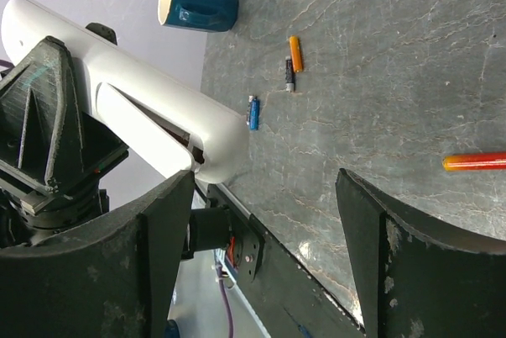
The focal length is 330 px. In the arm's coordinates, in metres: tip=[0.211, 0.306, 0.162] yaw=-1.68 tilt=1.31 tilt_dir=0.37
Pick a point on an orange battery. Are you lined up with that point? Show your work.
Orange battery: pixel (294, 41)
Where the gripper would land if lowered vertically: (452, 177)
Error right in the picture ≈ -0.163 m
Error up in the picture ≈ 0.160 m
Picture right, in the arm's axes = (cos(yaw), sin(yaw)) = (cos(-1.68), sin(-1.68)) = (-0.109, -0.994)
Picture up, in the arm's axes = (-sin(yaw), cos(yaw)) = (0.994, -0.109)
Move = error right × picture right + error up × picture up = -0.163 × (-0.109, -0.994) + 0.160 × (0.994, -0.109) = (0.177, 0.145) m
Goal = tip + move = (0.211, 0.306) + (0.177, 0.145) = (0.388, 0.451) m
Length of the move = √(0.177² + 0.145²) = 0.229 m
Lined up (within 0.02 m)? 0.229 ≥ 0.02, so no
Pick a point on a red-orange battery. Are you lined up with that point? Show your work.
Red-orange battery: pixel (502, 161)
Where the gripper would land if lowered vertically: (452, 177)
Error right in the picture ≈ 0.036 m
Error up in the picture ≈ 0.008 m
Picture right, in the arm's axes = (cos(yaw), sin(yaw)) = (cos(-1.68), sin(-1.68)) = (-0.109, -0.994)
Picture up, in the arm's axes = (-sin(yaw), cos(yaw)) = (0.994, -0.109)
Move = error right × picture right + error up × picture up = 0.036 × (-0.109, -0.994) + 0.008 × (0.994, -0.109) = (0.004, -0.037) m
Goal = tip + move = (0.211, 0.306) + (0.004, -0.037) = (0.215, 0.269) m
Length of the move = √(0.004² + (-0.037)²) = 0.037 m
Lined up (within 0.02 m)? 0.037 ≥ 0.02, so no
